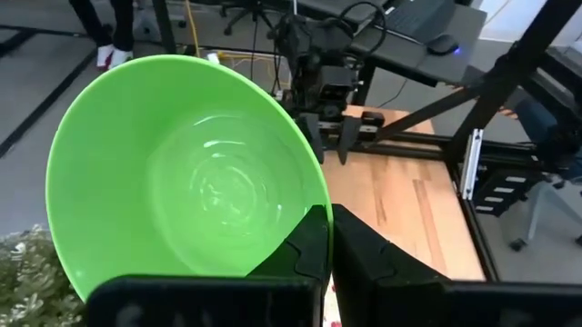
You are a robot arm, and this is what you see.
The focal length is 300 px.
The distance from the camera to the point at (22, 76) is 2091 mm.
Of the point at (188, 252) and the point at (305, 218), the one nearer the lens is the point at (305, 218).
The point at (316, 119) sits 454 mm from the camera.
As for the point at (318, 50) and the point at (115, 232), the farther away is the point at (318, 50).
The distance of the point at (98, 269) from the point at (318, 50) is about 437 mm.
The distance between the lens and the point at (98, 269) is 128 mm.
